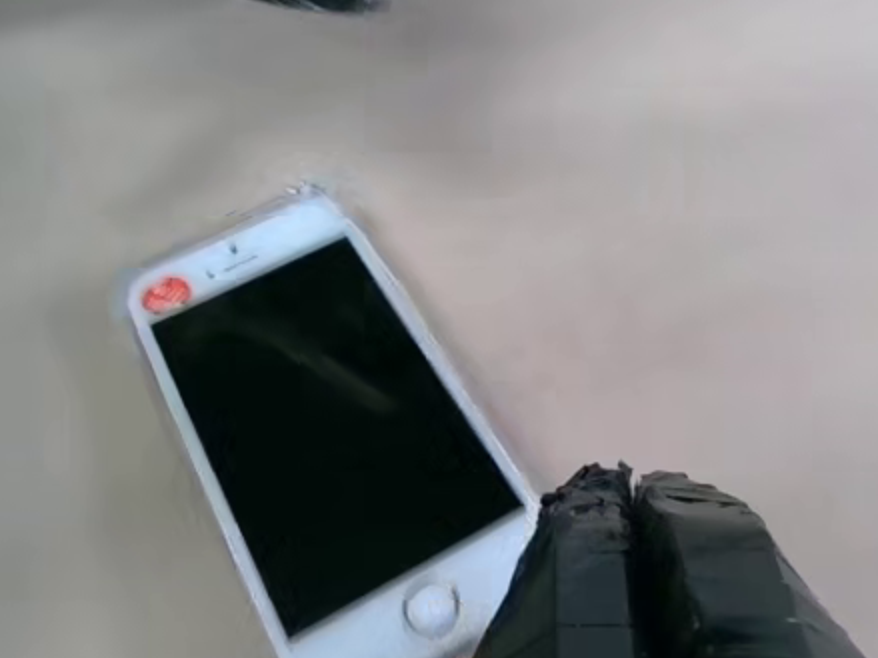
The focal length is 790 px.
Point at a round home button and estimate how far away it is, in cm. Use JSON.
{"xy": [429, 609], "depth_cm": 15.3}
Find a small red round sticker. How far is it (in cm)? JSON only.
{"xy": [167, 295], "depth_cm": 18.9}
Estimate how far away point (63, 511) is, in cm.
16.6
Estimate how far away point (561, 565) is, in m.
0.072
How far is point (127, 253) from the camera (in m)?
0.197
